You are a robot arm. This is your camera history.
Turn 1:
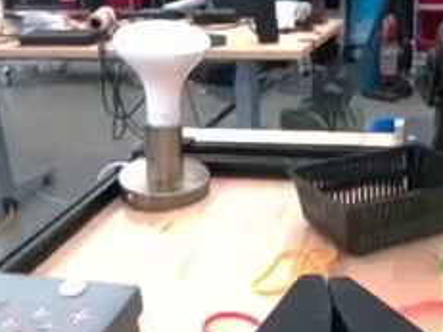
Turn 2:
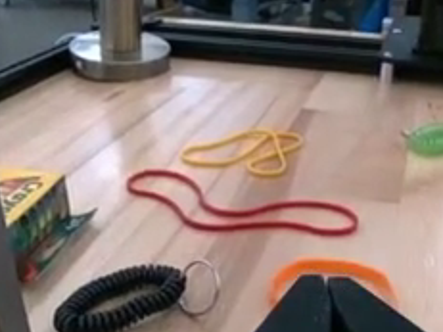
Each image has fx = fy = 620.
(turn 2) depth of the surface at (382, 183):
1.3 ft
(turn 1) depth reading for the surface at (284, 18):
7.1 ft
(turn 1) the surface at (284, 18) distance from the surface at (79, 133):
5.8 ft
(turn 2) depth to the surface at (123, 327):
0.9 ft
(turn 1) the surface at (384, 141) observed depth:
2.6 ft
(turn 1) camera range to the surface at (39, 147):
11.2 ft
